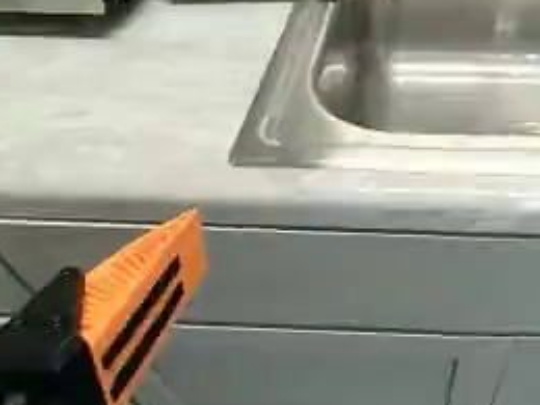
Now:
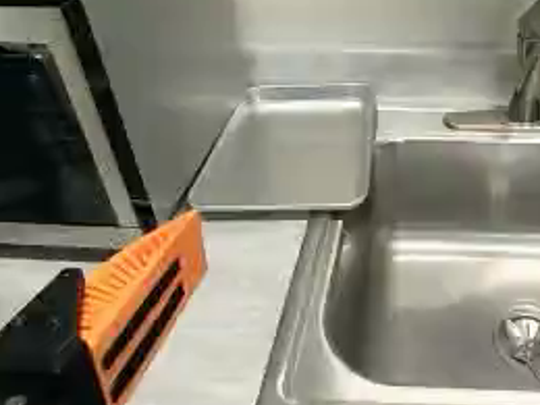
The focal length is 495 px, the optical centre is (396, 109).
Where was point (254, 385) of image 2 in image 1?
[231, 130]
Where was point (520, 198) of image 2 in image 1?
[534, 6]
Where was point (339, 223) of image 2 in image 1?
[329, 6]
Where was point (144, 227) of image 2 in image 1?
out of view
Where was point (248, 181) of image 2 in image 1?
out of view
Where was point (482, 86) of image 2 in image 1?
out of view
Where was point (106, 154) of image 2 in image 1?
out of view
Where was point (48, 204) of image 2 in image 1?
out of view
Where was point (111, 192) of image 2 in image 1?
out of view
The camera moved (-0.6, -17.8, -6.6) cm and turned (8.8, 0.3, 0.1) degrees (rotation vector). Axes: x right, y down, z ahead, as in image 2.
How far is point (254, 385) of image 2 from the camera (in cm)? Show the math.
Match in image 1: (231, 130)
Lens distortion: small
Corrected for the turn = (231, 130) rotated by (-8.8, -0.3, -0.1) degrees = (225, 208)
Parallax in y = 208 - 385 = -177 px
Pixels from centre = 208 - 109 = 99 px
Depth = (focal length * move down - pixels from centre * move ahead) / parallax = (495 * (-17.8) - 99 * (-6.6)) / (-177) = (-8811 - (-653.4)) / (-177) = -8157.6 / (-177) = 46.1 cm
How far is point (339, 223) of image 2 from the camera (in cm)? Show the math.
Match in image 1: (329, 6)
Lens distortion: small
Corrected for the turn = (329, 6) rotated by (-8.8, -0.3, -0.1) degrees = (328, 84)
Parallax in y = 84 - 223 = -139 px
Pixels from centre = 84 - 109 = -25 px
Depth = (focal length * move down - pixels from centre * move ahead) / parallax = (495 * (-17.8) - (-25) * (-6.6)) / (-139) = (-8811 - 165) / (-139) = -8976 / (-139) = 64.6 cm
